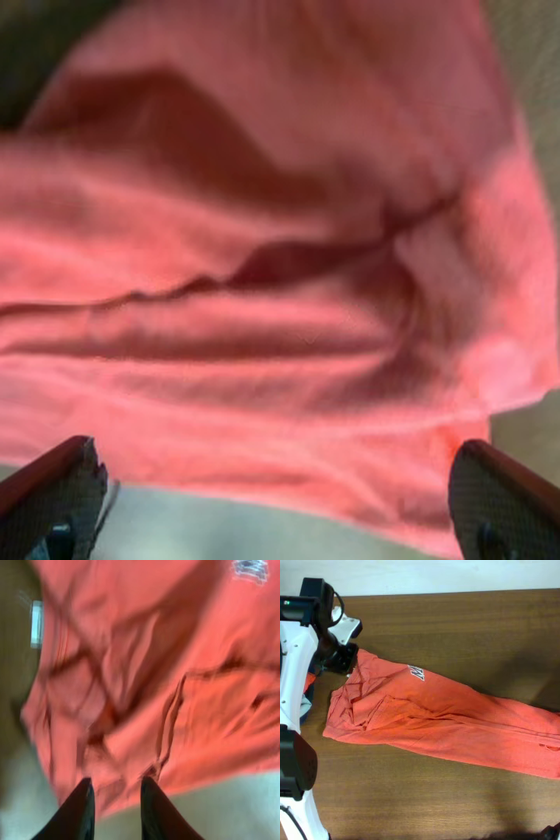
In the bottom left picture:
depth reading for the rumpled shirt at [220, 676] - 0.23 m
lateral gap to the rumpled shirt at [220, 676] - 0.09 m right
